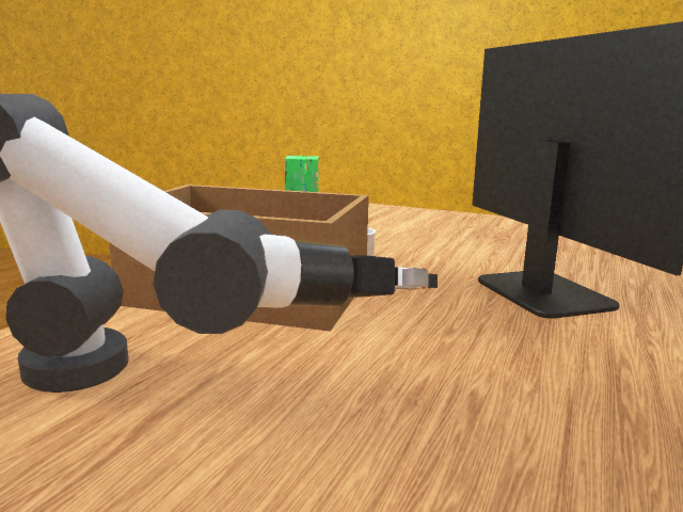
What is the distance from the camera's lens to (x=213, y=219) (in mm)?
542

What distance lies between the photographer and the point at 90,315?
65.8cm

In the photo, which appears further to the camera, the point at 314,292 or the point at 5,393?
the point at 5,393

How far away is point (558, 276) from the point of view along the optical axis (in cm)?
111.3

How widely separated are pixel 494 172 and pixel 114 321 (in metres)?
0.78

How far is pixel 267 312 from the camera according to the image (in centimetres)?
87.9

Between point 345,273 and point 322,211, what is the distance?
501 millimetres

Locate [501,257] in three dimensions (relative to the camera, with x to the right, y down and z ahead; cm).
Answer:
(36.6, 0.4, 128.0)

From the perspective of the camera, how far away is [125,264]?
92.3 centimetres

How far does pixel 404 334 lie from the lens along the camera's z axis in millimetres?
853

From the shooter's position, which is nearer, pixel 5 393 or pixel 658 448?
pixel 658 448

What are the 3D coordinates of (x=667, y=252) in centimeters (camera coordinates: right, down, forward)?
(45.3, -0.5, 77.6)

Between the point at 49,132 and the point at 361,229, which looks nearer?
the point at 49,132

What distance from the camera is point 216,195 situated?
3.683ft

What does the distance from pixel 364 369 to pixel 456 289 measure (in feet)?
1.25

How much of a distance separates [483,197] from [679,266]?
0.49m

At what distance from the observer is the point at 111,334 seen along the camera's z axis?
751 mm
